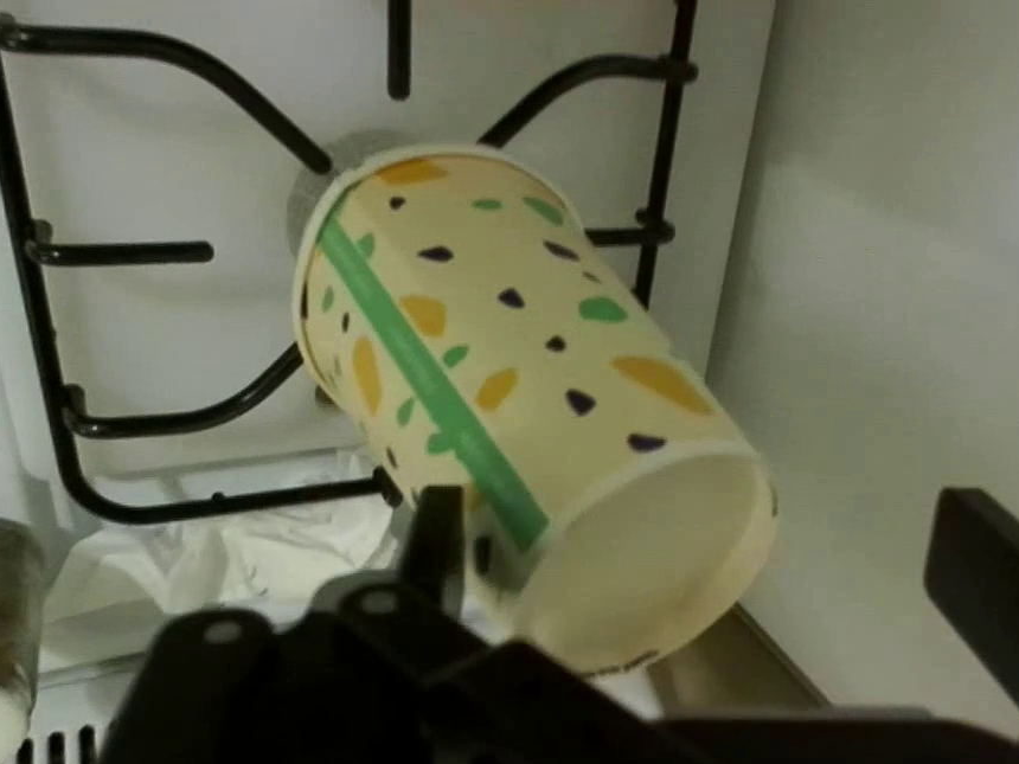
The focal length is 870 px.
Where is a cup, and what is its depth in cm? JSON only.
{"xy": [484, 345], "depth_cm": 17.4}
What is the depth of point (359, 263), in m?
0.201
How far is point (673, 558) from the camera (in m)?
0.178
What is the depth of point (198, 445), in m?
0.343
